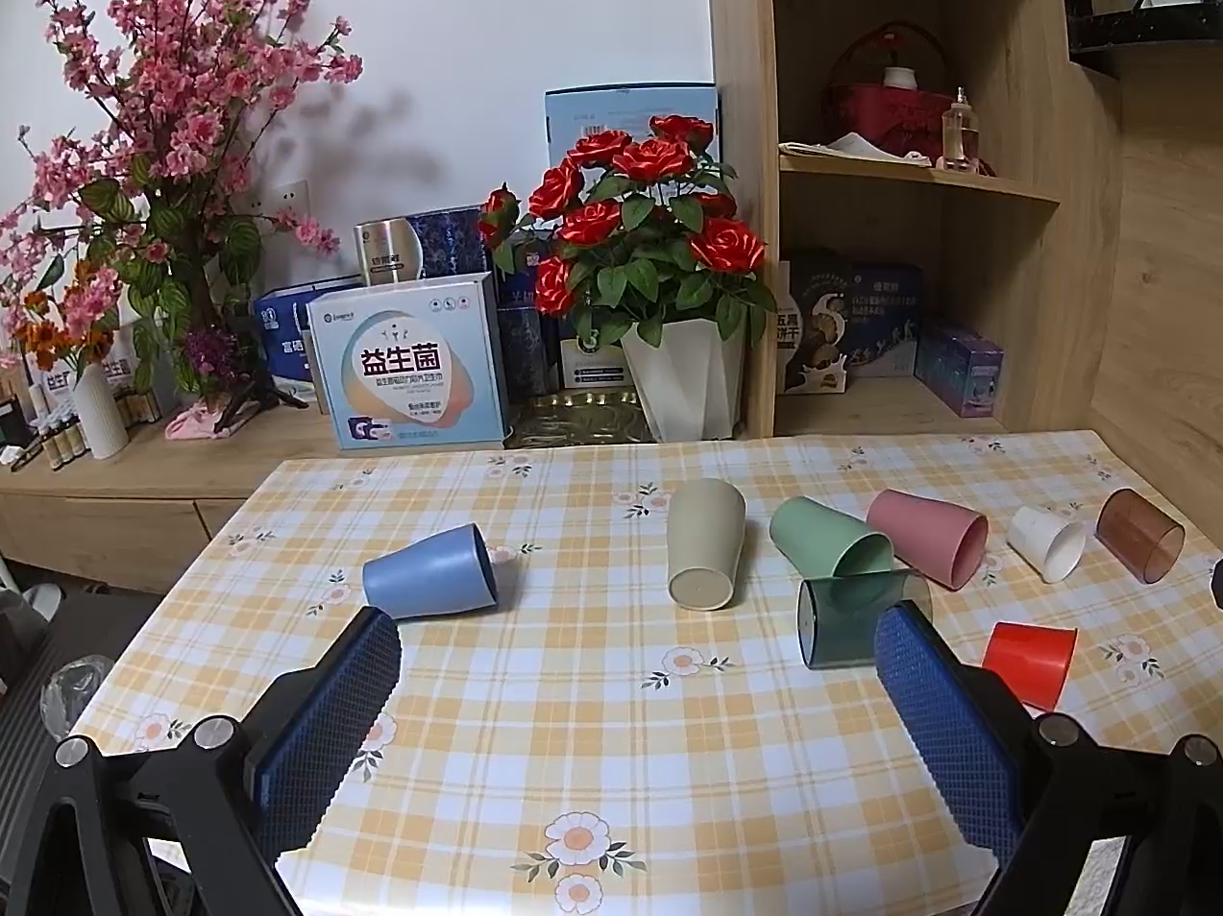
> If the photo were cut vertically halfway between the blue cup at (x=431, y=574) and the red cup at (x=1031, y=662), would the blue cup at (x=431, y=574) be on the right or left piece?
Left.
> In a pixel editor, which arrow, left or right, would you hold to drag a marker placed on the blue cup at (x=431, y=574) over to the red cup at (x=1031, y=662)?
Right.
